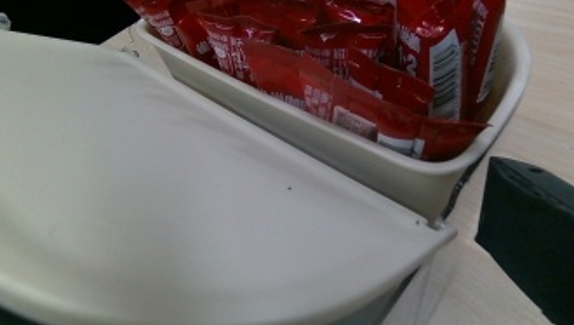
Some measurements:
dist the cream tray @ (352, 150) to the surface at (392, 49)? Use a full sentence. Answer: As the crow flies, the cream tray @ (352, 150) to the surface at (392, 49) is 0.034 meters.
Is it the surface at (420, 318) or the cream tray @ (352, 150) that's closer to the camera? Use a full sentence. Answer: Comparing the surface at (420, 318) and the cream tray @ (352, 150), the smaller distance from the camera belongs to the cream tray @ (352, 150).
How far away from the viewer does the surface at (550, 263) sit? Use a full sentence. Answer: The range from the camera to the surface at (550, 263) is 0.072 meters.
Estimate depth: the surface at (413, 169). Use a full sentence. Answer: The camera depth at the surface at (413, 169) is 0.093 meters.
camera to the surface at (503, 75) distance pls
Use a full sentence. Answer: In this image, the depth of the surface at (503, 75) is roughly 0.117 meters.
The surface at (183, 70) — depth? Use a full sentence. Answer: The distance between the lens and the surface at (183, 70) is 0.154 meters.
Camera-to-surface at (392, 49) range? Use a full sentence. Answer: Measured from the camera, the surface at (392, 49) is 0.112 meters away.
